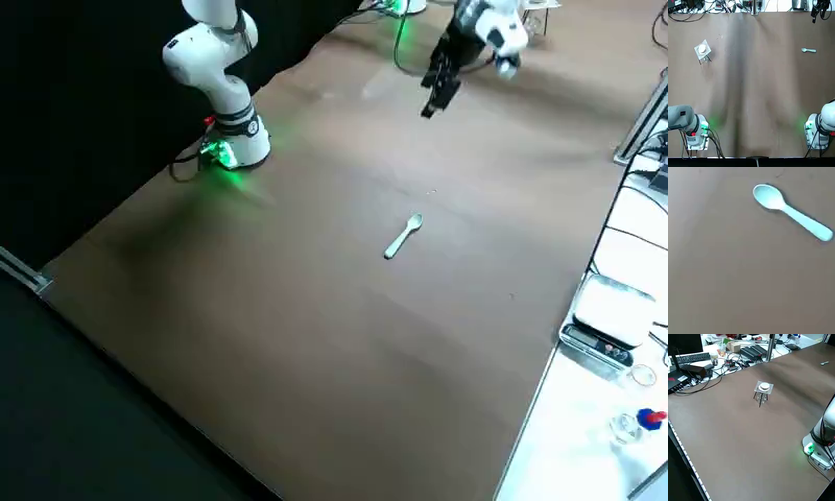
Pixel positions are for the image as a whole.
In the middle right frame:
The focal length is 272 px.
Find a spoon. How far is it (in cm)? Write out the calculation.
Position in the image: (792, 214)
Edge pixels: (754, 188), (832, 235)
Apparent span = sqrt((832 - 754)^2 + (235 - 188)^2) = 91 px
Real span: about 15.8 cm
Depth = focal length * real span / apparent span = 272 * 15.8 / 91 = 47.2 cm
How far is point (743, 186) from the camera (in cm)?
43.6
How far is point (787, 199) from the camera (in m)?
0.443
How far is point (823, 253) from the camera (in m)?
0.488
